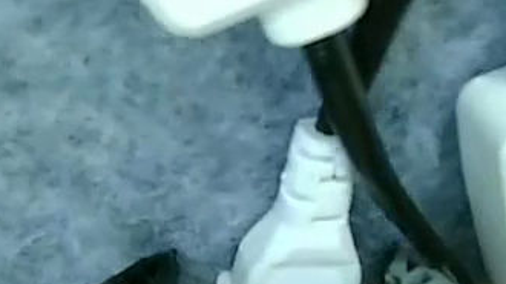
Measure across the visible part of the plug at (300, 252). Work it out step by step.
True span ≈ 2.0 cm
Edge pixels: (251, 227), (360, 283)
Span in pixels = √((360 − 251)² + (283 − 227)²) = 123 px
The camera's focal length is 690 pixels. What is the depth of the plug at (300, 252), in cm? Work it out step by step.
Distance from the camera = focal length × true span ÷ span in pixels = 690 × 2.0 ÷ 123 = 11.2 cm
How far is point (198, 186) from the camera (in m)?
0.11
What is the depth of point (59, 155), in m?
0.10
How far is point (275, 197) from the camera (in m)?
0.11
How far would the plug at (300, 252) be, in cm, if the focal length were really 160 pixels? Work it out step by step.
Distance from the camera = focal length × true span ÷ span in pixels = 160 × 2.0 ÷ 123 = 2.6 cm
